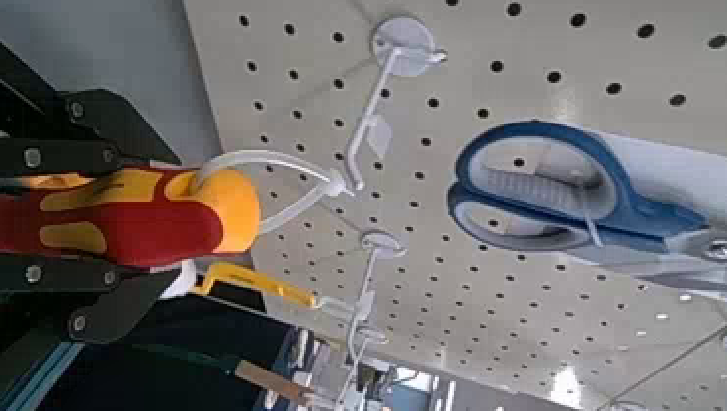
lens-to-point <712, 115> distance: 8.3 in
lens-to-point <714, 52> distance: 7.6 in
lens-to-point <625, 253> distance: 7.1 in
